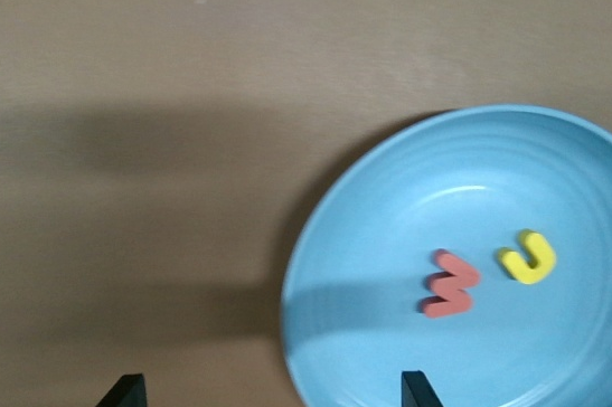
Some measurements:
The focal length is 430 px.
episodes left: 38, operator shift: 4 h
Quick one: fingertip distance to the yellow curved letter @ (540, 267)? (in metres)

0.146 m.

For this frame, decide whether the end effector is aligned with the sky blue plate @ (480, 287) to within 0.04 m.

No.

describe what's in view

A light blue round dish holding a red and a yellow letter-like piece sits on a brown surface, with two dark gripper tips at the bottom edge.

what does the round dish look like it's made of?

It looks like plastic.

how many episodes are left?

38 episodes

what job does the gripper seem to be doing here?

It seems to be picking or placing small letter-shaped pieces on a dish.

